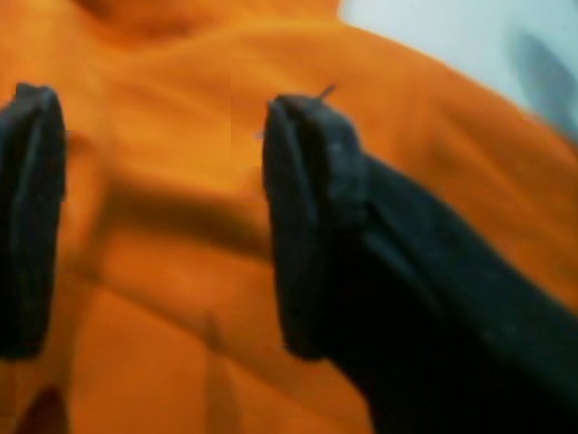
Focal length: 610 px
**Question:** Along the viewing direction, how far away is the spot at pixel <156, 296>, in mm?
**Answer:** 224 mm

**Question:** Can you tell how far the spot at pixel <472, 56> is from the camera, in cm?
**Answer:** 29.4 cm

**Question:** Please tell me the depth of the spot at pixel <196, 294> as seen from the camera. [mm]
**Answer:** 226 mm

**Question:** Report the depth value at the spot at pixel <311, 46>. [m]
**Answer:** 0.258 m

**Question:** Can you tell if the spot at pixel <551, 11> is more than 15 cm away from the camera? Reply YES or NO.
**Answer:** YES

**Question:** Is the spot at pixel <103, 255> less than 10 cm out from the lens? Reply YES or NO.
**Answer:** NO

